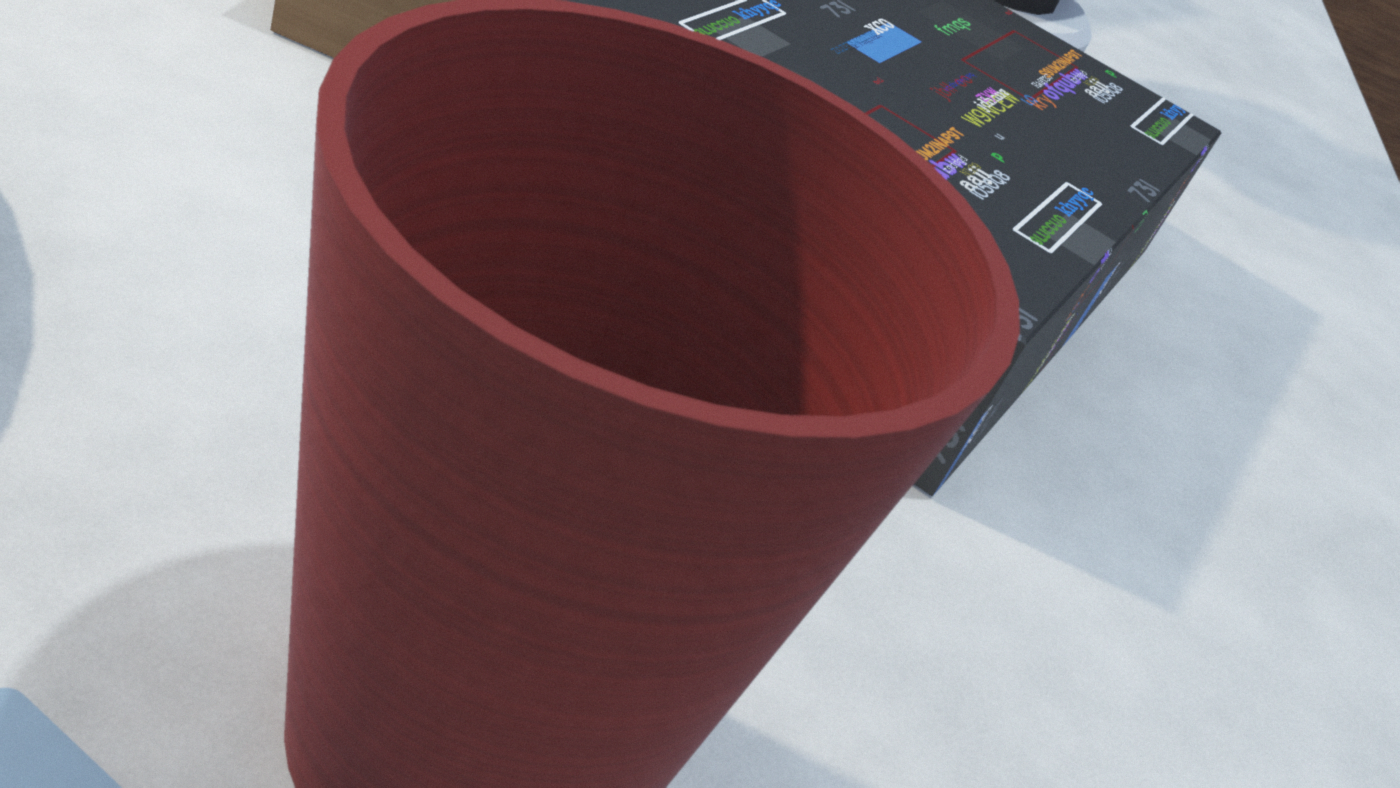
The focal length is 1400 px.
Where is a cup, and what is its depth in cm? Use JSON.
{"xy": [551, 484], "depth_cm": 14.1}
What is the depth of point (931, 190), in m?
0.188
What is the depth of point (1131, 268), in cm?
44.7
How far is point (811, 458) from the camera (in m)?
0.139
